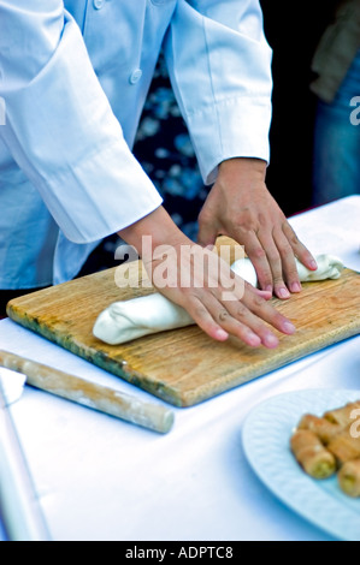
The distance between the lens and the spring roll at x=312, y=455 is 1.05 metres.
The 3D distance between the white dough at x=175, y=315 and the spring roll at x=312, y=455 comes to 0.35 metres.
Of the point at x=1, y=28 and the point at x=102, y=40, the one farther from the camera is the point at x=102, y=40.
From the lens, the white dough at x=175, y=315 is about 1.34 metres away.
The point at x=117, y=1 sits 1.56 metres from the camera.
The point at x=24, y=332 and the point at x=117, y=1 sit about 0.54 metres from each other.
